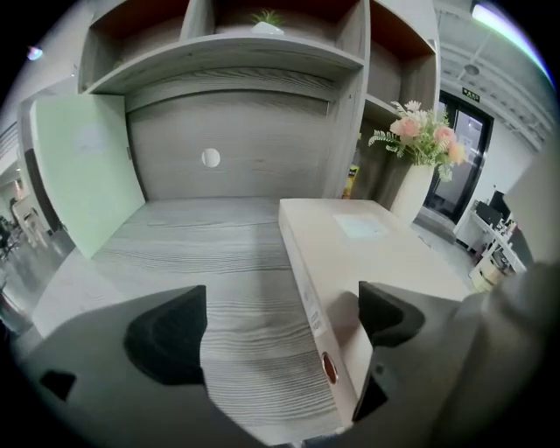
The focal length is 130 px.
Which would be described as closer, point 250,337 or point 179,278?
point 250,337

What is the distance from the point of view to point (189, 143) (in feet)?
0.87

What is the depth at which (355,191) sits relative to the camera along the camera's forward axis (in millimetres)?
411

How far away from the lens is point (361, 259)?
13.4 centimetres

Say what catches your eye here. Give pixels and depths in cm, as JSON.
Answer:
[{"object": "beige binder", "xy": [350, 255], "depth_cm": 13.7}]

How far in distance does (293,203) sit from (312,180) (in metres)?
0.18

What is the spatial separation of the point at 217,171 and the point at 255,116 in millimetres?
171

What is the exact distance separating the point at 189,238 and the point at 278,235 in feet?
0.56

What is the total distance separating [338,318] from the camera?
97 millimetres

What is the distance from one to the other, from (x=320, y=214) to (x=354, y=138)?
164 millimetres

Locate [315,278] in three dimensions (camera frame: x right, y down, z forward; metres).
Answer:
(0.030, 0.052, 0.115)

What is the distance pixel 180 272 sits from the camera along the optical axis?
0.16 m

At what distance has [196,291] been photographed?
8.4 cm

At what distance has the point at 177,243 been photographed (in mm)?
201

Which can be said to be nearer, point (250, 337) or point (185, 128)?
point (250, 337)

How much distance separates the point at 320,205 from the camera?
0.769 feet

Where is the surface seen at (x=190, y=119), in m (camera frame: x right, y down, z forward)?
(-0.224, -0.250, 0.230)

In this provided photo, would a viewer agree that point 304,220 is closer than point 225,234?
Yes
